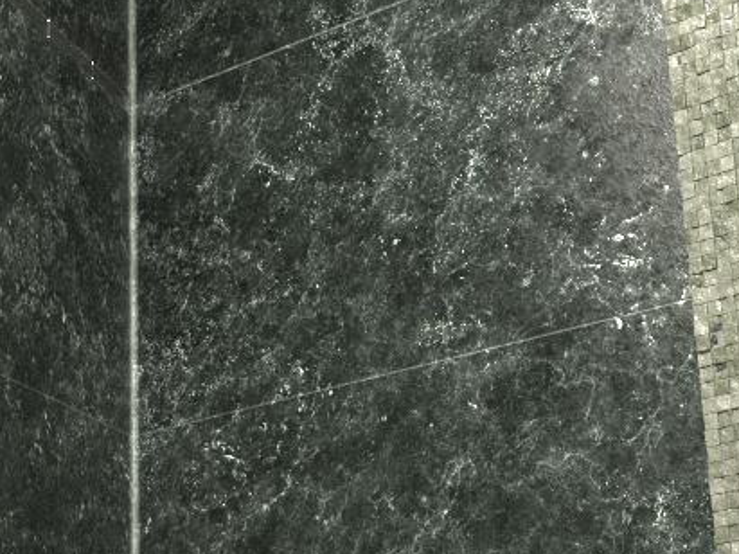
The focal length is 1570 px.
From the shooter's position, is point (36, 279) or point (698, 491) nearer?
point (698, 491)

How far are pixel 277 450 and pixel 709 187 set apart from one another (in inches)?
31.2

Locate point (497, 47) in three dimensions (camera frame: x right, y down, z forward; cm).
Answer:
(18, -33, 228)

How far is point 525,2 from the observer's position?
89.0 inches

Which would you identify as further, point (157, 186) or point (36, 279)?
point (157, 186)

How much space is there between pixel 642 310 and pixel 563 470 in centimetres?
24

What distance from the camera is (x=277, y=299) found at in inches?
97.1

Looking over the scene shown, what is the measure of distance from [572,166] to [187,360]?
0.75 m

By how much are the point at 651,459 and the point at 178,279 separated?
956 millimetres

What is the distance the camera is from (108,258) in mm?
2618

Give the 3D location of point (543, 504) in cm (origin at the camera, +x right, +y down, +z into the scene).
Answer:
(23, 30, 206)

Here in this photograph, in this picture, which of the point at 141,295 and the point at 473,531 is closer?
the point at 473,531

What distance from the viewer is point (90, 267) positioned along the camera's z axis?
2.55 metres

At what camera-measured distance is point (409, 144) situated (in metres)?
2.35

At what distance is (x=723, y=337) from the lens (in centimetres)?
192

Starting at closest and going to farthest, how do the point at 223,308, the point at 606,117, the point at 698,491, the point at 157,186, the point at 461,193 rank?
the point at 698,491 < the point at 606,117 < the point at 461,193 < the point at 223,308 < the point at 157,186

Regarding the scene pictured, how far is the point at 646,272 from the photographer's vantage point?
2.03 metres

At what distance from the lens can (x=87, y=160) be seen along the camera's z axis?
102 inches

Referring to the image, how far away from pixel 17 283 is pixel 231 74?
1.78 feet

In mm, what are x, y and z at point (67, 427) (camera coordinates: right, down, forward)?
(-427, 221, 2393)

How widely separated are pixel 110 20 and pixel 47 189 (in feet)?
1.42

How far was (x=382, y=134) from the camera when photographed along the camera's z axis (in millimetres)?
2393

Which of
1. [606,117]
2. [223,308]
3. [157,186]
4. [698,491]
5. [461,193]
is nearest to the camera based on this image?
[698,491]
